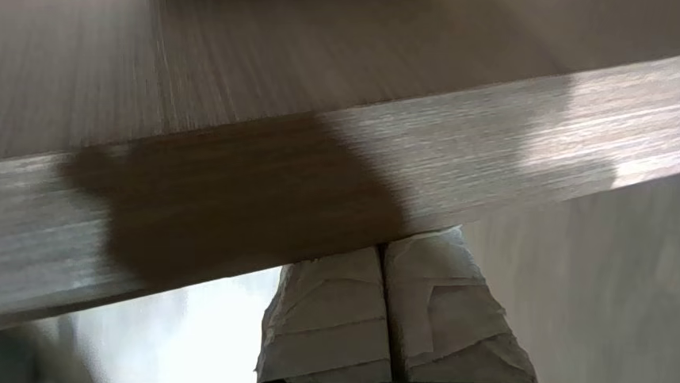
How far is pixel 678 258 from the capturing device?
271mm

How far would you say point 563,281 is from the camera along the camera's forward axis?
1.172ft

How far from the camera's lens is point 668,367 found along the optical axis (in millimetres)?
289

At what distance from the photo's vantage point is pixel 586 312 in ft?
1.119

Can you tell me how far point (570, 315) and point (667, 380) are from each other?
0.073 metres

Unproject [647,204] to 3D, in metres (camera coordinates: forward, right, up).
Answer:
(0.282, 0.166, -0.007)

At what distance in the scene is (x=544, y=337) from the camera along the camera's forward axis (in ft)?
1.271

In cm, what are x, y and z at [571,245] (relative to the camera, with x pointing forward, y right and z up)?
(34.2, 15.2, -3.5)

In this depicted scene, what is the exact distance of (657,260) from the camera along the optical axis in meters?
0.283

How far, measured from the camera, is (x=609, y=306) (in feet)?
1.053

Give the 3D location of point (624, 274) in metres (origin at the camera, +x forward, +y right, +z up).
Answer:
(0.306, 0.165, -0.048)

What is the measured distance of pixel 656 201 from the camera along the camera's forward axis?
0.907 ft

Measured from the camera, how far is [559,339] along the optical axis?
37.2 centimetres
